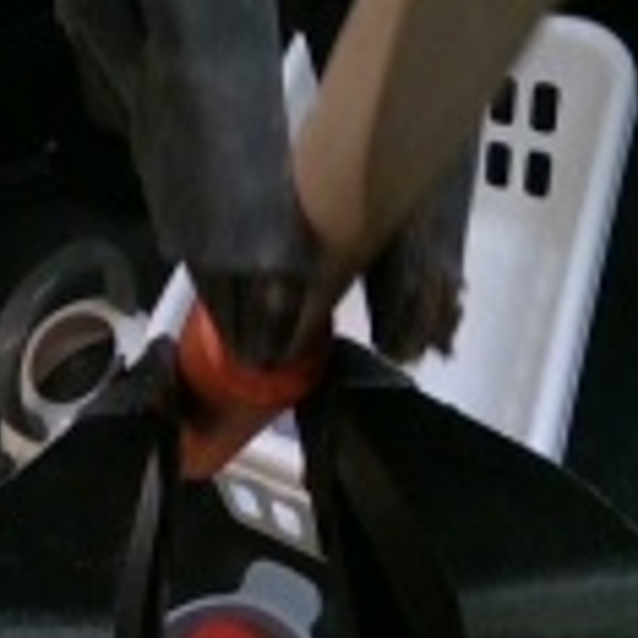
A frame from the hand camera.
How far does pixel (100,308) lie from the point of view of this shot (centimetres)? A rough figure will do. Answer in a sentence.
I'd estimate 52cm.
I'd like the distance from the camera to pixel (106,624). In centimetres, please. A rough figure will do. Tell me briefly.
Around 7cm.
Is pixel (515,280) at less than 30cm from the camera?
no
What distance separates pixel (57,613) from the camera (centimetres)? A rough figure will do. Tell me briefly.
About 7cm from the camera.
